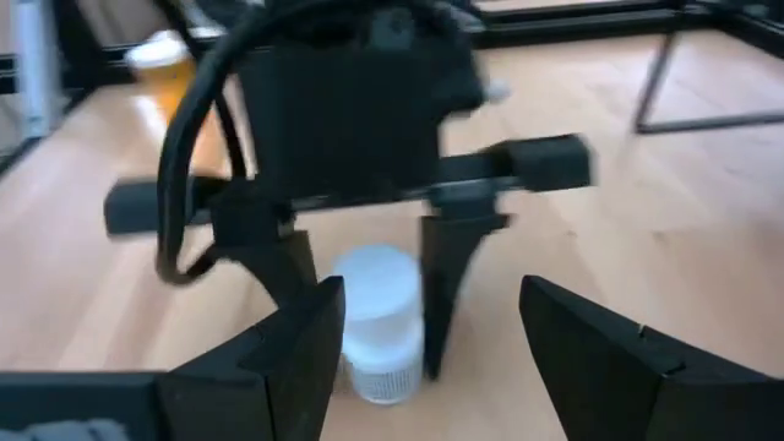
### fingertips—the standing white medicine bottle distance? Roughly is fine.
Roughly 3 cm.

